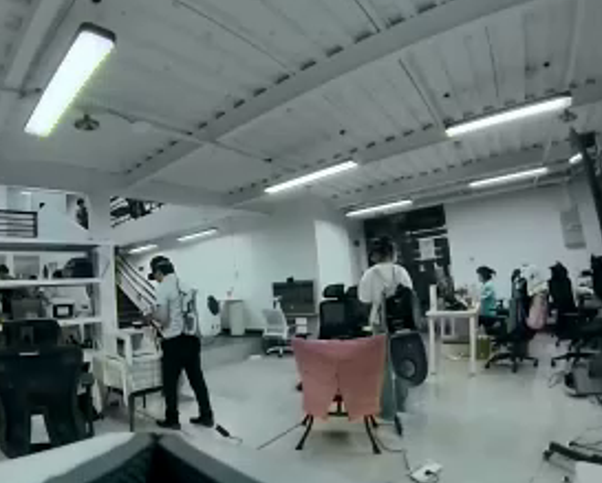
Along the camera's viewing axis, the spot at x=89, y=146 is 3.05 m out.
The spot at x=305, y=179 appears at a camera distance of 4.27 m.
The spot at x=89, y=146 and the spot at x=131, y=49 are 1.59 m apart.
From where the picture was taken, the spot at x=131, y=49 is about 1.97 m away.
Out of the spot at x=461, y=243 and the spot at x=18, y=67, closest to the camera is the spot at x=18, y=67.
